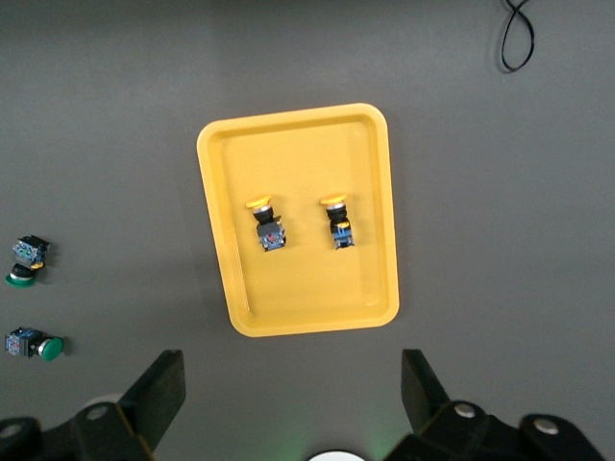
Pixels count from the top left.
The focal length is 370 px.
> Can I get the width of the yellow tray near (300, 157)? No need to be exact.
Probably around 26 cm.
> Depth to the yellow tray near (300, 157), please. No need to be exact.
Around 54 cm.
